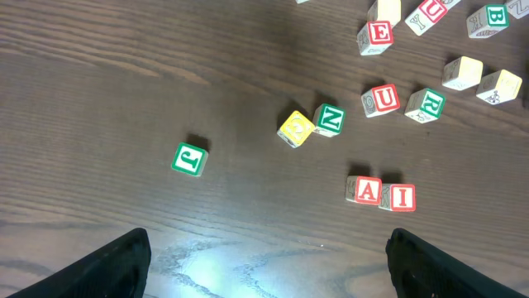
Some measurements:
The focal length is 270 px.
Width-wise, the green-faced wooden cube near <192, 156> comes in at 0.032 m.
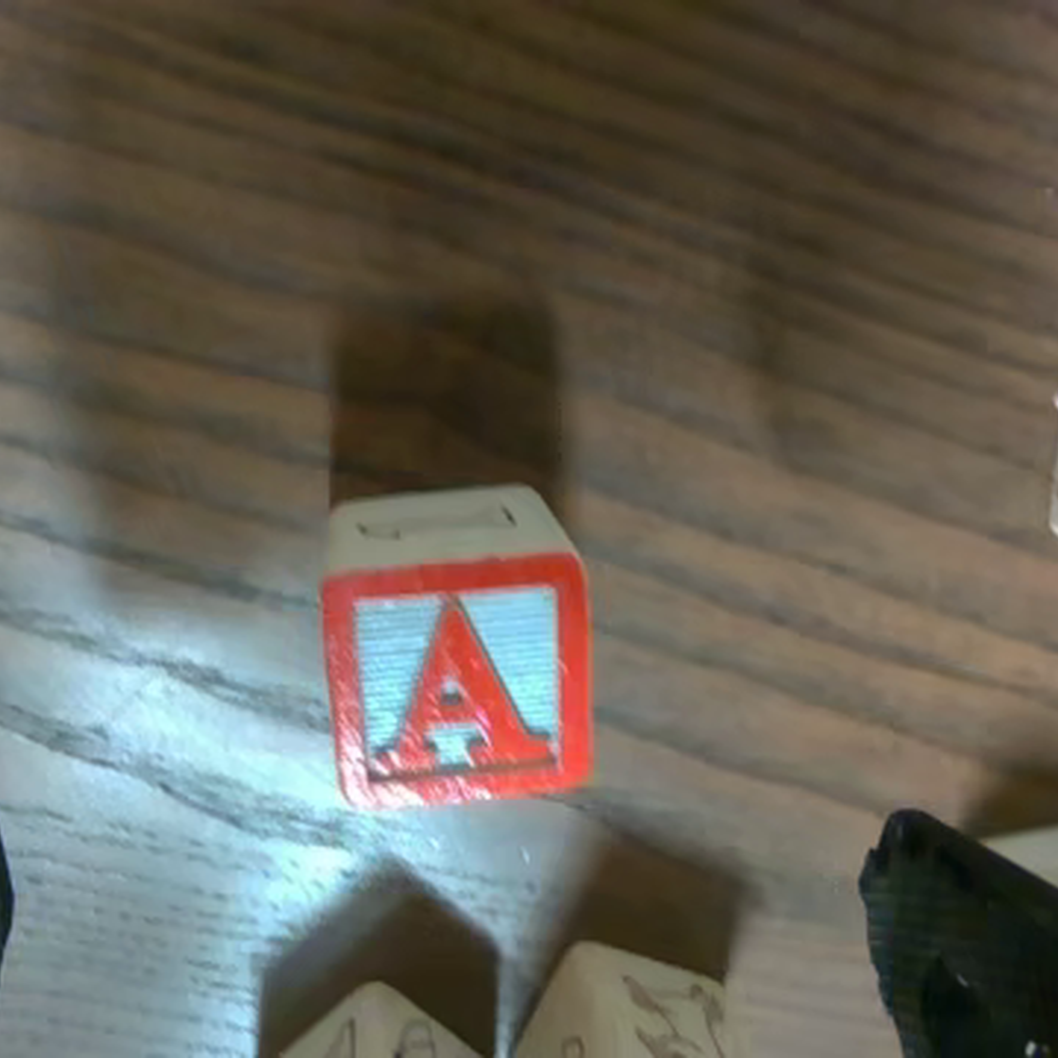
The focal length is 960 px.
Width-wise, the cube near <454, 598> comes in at 0.029 m.
